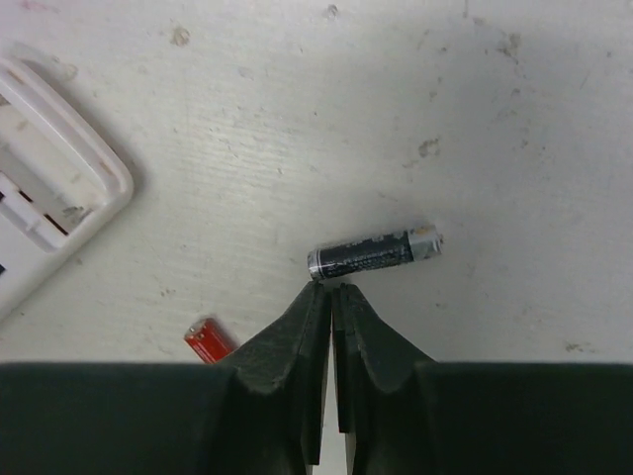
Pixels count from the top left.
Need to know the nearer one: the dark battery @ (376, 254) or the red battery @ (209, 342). the dark battery
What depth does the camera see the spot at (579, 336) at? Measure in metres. 0.145 metres
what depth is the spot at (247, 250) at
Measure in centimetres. 14.9 centimetres
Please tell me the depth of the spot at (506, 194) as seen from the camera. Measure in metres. 0.128 metres
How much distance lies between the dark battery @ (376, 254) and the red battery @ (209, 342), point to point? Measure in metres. 0.071 metres
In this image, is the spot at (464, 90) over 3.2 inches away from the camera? yes
